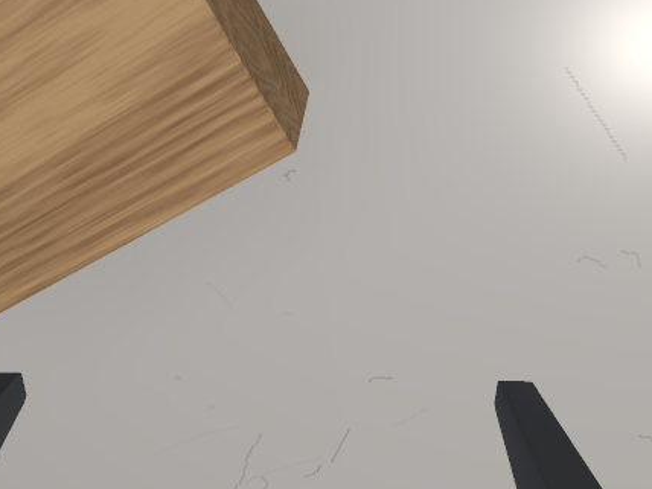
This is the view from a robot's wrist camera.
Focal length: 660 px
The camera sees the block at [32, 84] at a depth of 3.6 inches.
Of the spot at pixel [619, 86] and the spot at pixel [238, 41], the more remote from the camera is the spot at pixel [619, 86].
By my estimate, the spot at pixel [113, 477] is 7.0 inches from the camera.
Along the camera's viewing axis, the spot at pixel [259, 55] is 4.1 inches out.
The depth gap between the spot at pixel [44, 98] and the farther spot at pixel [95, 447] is 3.3 inches.
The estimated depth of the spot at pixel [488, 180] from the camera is 5.7 inches.
